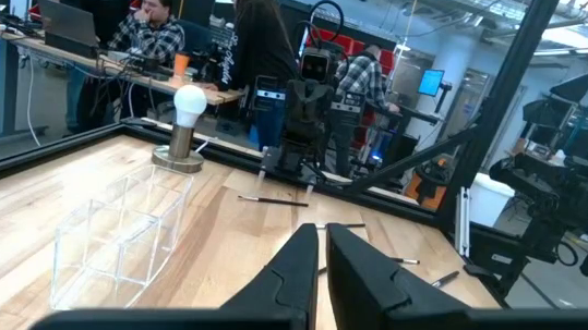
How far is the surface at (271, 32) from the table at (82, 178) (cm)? 176
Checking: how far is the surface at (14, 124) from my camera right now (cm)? 243
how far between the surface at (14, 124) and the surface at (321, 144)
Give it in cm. 260
